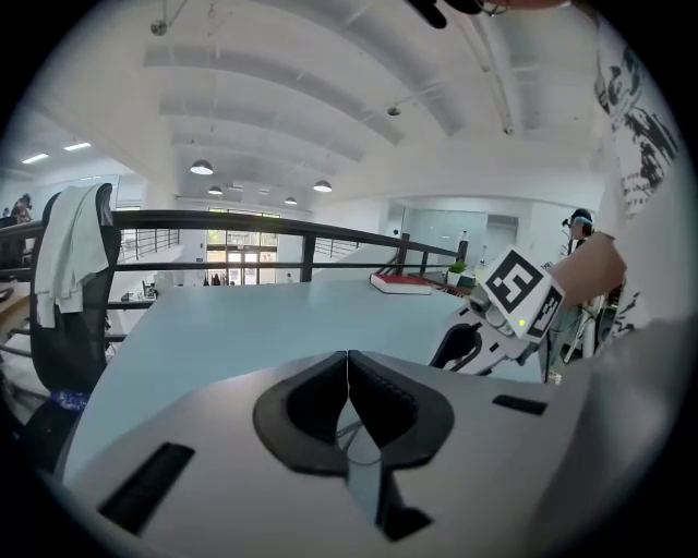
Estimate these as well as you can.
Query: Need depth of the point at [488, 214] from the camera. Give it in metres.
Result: Approximately 3.879 metres.
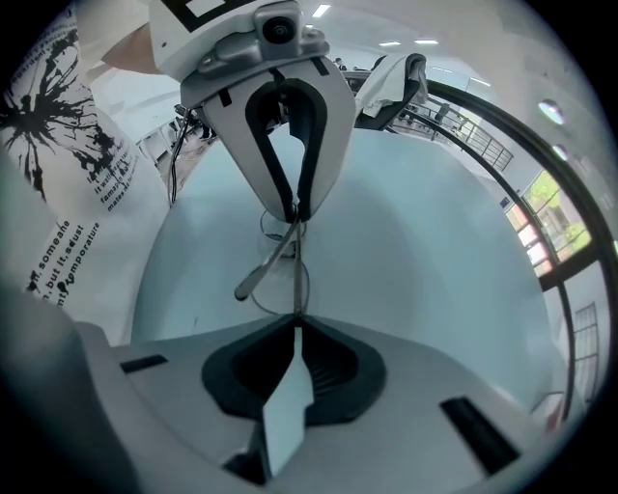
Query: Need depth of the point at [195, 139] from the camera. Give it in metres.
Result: Approximately 2.375 metres.
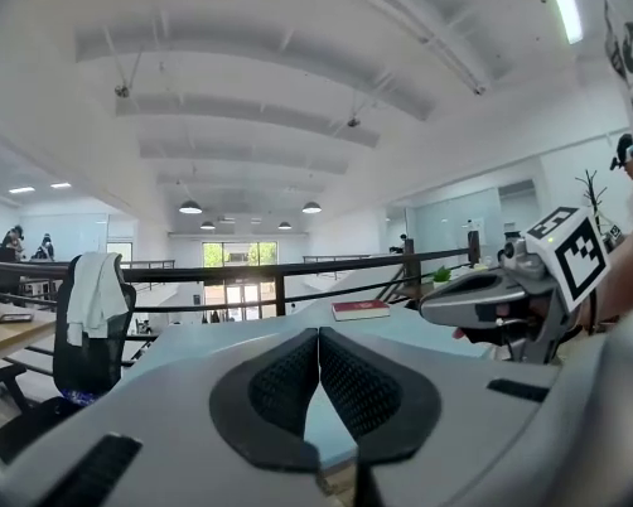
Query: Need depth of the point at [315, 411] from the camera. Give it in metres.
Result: Approximately 0.344 metres.
